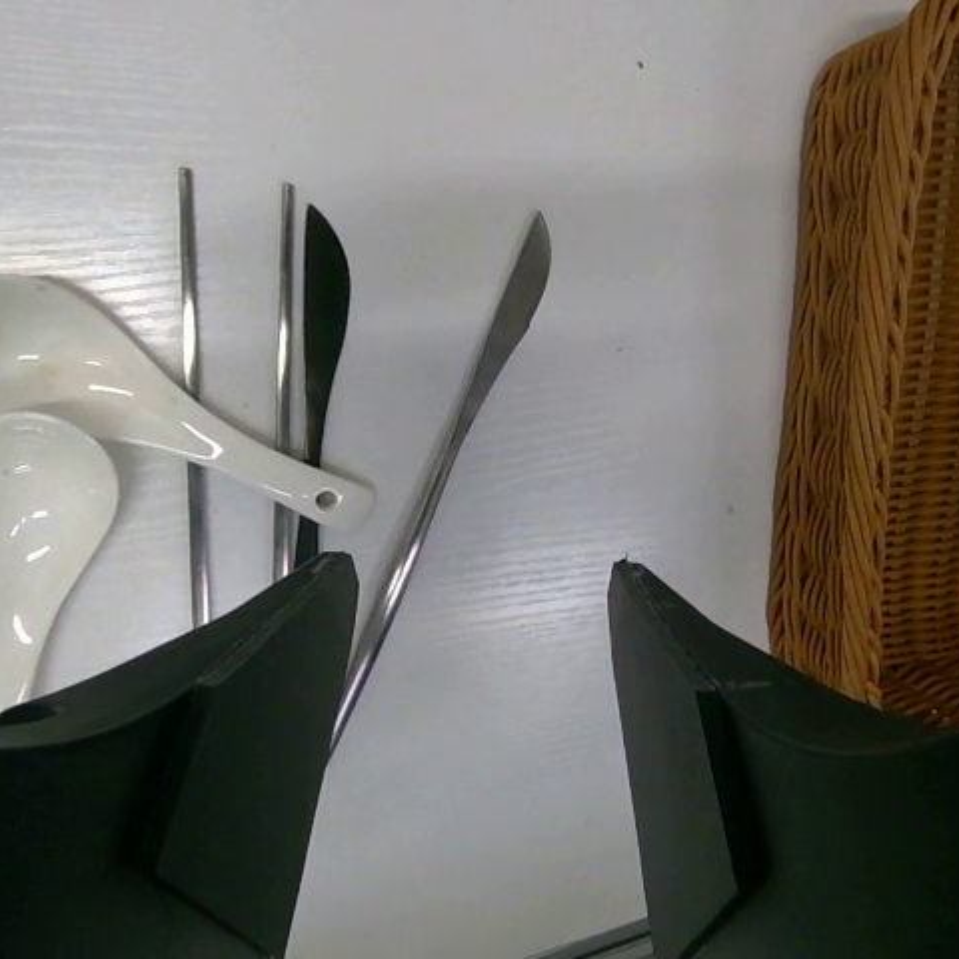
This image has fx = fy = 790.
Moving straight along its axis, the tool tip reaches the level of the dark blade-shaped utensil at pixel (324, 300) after 5.0 in.
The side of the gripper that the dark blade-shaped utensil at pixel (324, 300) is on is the left.
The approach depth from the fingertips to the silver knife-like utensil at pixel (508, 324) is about 5.5 in.
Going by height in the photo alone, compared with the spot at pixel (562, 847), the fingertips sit higher.
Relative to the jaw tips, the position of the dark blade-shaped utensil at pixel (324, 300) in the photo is higher.
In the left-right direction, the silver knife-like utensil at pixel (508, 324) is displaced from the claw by 0.2 in right.
